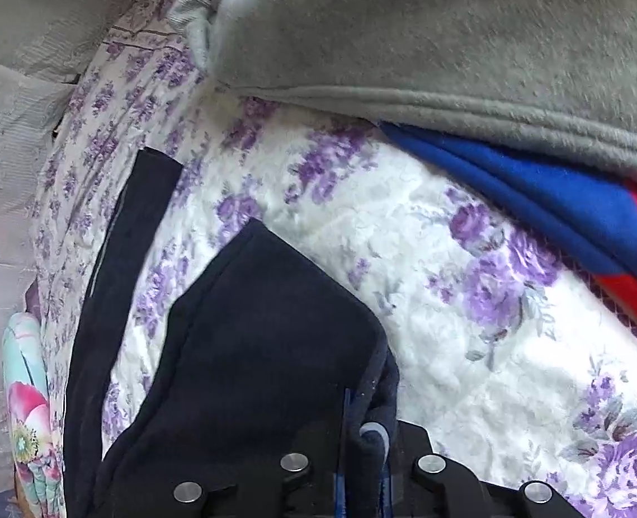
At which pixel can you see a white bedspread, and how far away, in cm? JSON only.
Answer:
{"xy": [499, 353], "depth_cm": 9.5}

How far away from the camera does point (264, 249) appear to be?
173 millimetres

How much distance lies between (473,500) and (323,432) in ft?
0.15

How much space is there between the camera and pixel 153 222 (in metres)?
0.29

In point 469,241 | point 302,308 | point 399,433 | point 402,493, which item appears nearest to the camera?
point 402,493

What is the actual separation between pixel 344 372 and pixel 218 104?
10.34 inches

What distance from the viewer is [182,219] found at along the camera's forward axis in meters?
0.26

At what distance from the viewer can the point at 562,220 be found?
0.279 ft

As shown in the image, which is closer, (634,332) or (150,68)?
(634,332)

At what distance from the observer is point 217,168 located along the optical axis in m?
0.24

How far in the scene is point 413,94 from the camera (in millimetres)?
122

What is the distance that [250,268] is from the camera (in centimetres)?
17.6

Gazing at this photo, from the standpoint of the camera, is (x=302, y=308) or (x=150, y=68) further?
(x=150, y=68)

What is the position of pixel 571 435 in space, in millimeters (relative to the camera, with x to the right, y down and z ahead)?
(76, 51, 72)

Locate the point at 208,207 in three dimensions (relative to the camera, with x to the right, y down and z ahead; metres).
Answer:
(-0.079, -0.038, 0.236)

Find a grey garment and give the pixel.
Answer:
(527,29)

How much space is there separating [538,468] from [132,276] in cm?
34.0

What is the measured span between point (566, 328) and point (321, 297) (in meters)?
0.09

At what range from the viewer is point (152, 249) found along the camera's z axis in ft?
0.95
